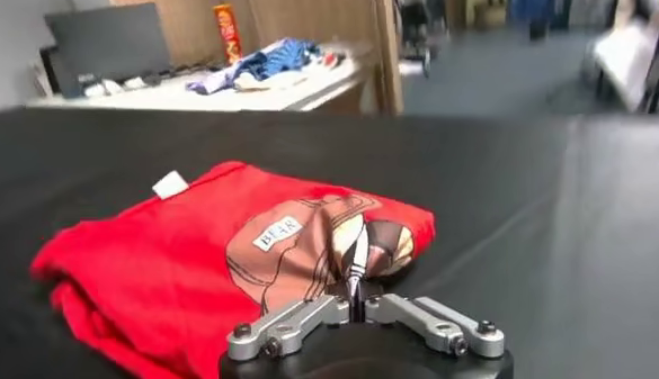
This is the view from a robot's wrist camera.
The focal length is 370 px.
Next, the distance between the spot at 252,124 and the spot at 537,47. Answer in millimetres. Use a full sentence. From the spot at 252,124 to the spot at 537,47 it is 4999 mm.
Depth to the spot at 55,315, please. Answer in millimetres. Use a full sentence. As far as I can tell, the spot at 55,315 is 282 mm from the camera.
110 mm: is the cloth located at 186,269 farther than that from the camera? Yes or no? Yes.
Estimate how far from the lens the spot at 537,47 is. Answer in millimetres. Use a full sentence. As far as I can tell, the spot at 537,47 is 4537 mm from the camera.
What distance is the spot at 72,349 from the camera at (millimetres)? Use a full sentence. The spot at 72,349 lies at roughly 249 mm from the camera.
